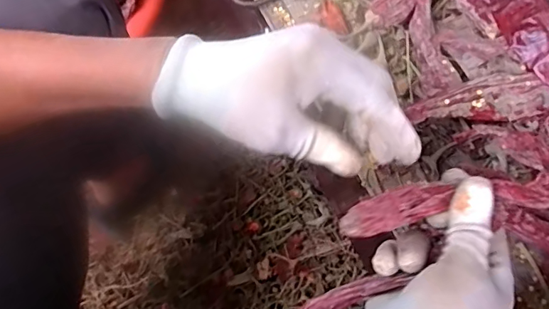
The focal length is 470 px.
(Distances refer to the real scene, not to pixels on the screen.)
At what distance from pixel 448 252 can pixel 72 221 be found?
0.320 meters

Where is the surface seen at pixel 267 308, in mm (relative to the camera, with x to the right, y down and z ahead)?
(-10, 210, 646)

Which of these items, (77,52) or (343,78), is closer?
(343,78)

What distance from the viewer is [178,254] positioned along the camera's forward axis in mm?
663

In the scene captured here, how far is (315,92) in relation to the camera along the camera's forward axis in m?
0.258

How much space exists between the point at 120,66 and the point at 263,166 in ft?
1.404

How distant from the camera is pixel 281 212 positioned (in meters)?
0.666

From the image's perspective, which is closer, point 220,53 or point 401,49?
point 220,53

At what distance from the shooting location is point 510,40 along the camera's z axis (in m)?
0.377

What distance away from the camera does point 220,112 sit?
10.69 inches

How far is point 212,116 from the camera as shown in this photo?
27.4 centimetres

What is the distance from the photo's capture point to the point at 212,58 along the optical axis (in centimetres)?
28.0

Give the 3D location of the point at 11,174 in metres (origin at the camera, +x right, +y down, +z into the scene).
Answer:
(-0.213, 0.016, 0.383)

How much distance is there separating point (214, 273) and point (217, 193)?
0.117 m

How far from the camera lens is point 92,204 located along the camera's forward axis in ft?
2.279

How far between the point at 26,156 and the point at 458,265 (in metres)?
0.333

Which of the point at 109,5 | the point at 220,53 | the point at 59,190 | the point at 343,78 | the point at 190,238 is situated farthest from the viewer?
the point at 190,238

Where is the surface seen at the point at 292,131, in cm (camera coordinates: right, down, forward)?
(1.0, -1.3, 27.1)

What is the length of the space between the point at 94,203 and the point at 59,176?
1.004 feet

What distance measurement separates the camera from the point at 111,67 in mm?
285

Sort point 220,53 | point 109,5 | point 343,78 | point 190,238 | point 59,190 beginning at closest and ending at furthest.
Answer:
point 343,78 → point 220,53 → point 109,5 → point 59,190 → point 190,238

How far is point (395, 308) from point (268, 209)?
0.404m
